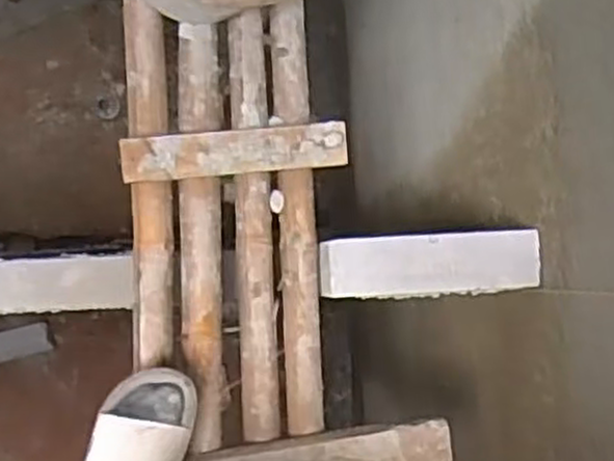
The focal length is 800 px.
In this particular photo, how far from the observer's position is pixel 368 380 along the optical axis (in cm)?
232.9

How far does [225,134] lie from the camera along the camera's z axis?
1030 millimetres

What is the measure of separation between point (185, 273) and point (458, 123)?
23.11 inches

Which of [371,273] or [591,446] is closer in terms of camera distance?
[591,446]

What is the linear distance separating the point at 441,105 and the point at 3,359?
1.76 m

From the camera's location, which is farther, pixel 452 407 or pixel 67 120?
pixel 67 120

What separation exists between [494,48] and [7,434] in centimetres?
208.5

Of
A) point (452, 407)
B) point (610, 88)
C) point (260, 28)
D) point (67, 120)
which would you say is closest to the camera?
point (610, 88)

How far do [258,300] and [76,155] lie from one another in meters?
1.72

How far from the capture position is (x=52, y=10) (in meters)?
2.55

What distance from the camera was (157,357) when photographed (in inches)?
40.29

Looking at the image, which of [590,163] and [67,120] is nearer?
[590,163]

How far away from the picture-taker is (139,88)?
1051mm

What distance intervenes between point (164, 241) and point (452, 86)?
2.081ft

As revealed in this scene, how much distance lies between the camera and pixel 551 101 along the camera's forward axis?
1004mm

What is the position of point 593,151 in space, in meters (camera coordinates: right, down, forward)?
(0.314, -0.088, 0.893)

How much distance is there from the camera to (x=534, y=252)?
3.434 ft

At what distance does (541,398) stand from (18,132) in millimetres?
2069

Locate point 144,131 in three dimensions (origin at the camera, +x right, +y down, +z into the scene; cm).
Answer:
(-21.5, -13.1, 105.4)

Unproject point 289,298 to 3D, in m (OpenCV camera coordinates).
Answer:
(-0.025, 0.091, 1.078)

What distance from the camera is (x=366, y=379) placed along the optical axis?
2338 mm

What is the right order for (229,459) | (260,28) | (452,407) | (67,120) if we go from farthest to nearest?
(67,120), (452,407), (260,28), (229,459)

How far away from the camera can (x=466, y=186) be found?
136.2 cm
